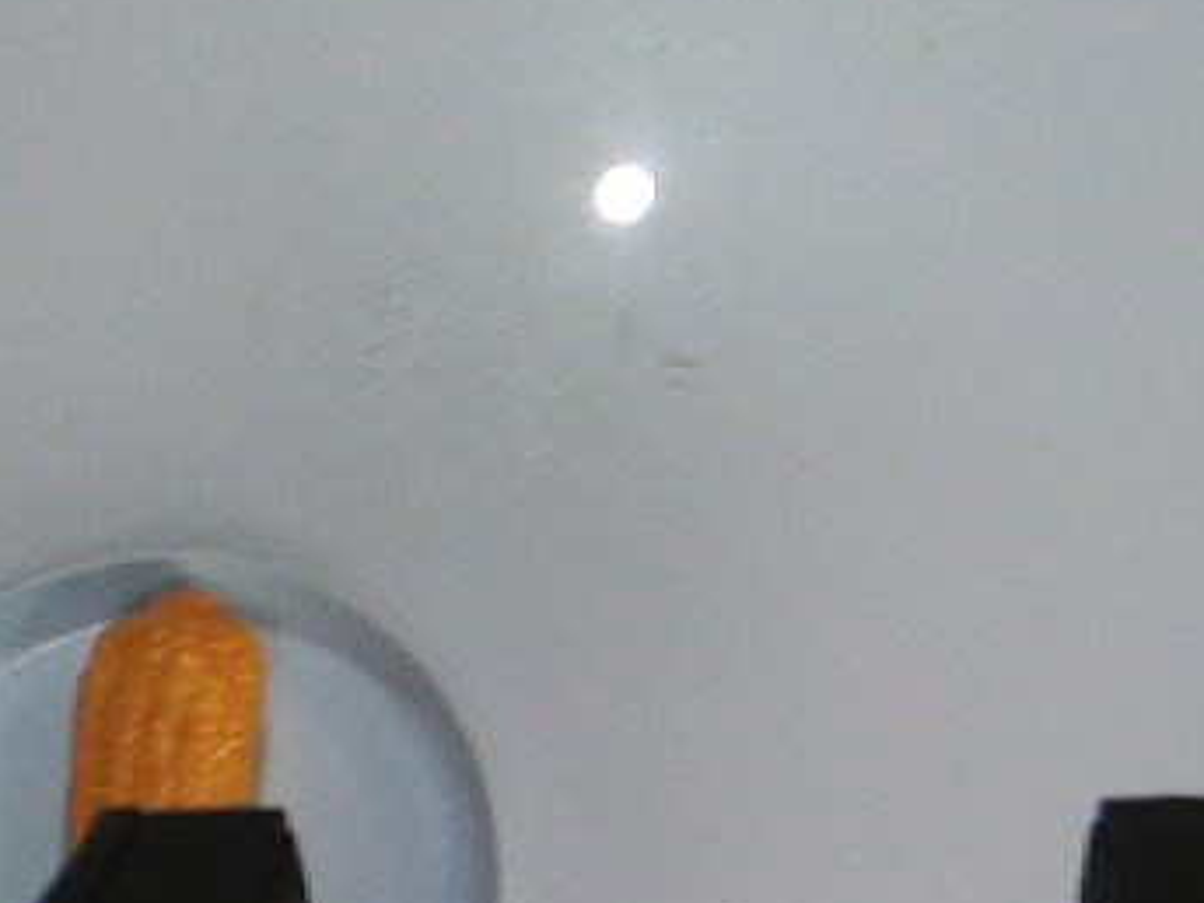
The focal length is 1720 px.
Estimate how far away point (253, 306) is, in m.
0.51
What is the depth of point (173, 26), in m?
0.54
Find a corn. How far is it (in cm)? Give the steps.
Location: (180, 666)
Edges: (76, 713), (261, 722)
Span in the image = sqrt((261 - 76)**2 + (722 - 713)**2) = 185 px
True span ~ 4.6 cm
Depth = focal length * true span / span in the image = 1720 * 4.6 / 185 = 42.8 cm
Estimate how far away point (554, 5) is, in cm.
55.3
